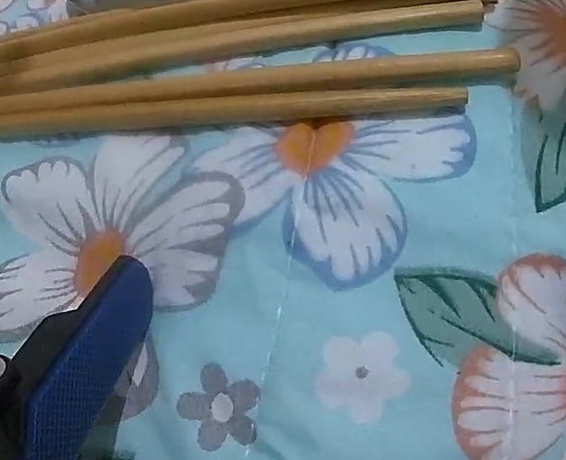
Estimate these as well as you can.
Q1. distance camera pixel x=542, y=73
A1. ~12.4 centimetres

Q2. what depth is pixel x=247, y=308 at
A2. ~11.3 centimetres

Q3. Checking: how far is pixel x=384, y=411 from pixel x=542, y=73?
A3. ~9.6 centimetres

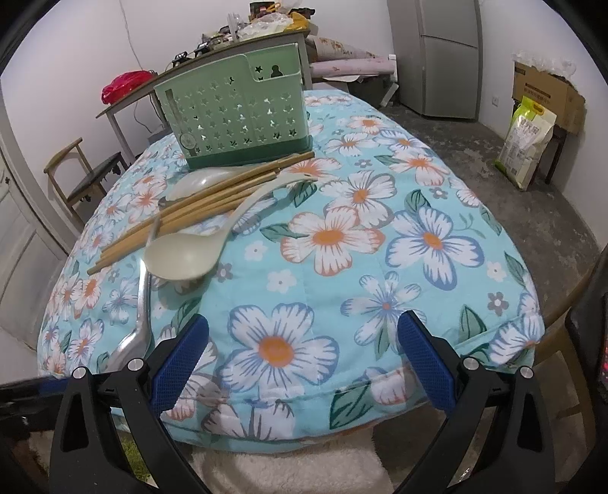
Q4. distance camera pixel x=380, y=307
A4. ~12.6 centimetres

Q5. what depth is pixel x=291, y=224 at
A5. ~18.7 centimetres

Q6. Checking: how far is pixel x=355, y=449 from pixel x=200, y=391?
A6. ~11.5 centimetres

